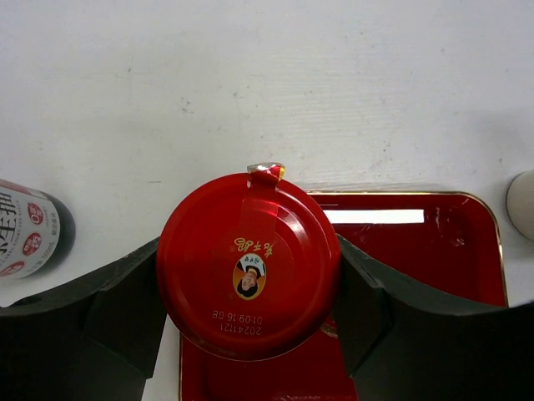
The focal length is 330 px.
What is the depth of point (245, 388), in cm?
23.5
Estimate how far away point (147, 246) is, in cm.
12.4
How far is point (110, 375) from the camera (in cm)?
8.5
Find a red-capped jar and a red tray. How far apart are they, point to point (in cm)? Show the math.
Red-capped jar: pixel (247, 267), depth ≈ 11.0 cm
Red tray: pixel (449, 251), depth ≈ 25.9 cm
Offset across the image ≈ 15.7 cm
Depth offset = 25.9 - 11.0 = 14.9 cm
Total distance = √(offset across the image² + depth offset²) = √(15.7² + 14.9²) = 21.6 cm
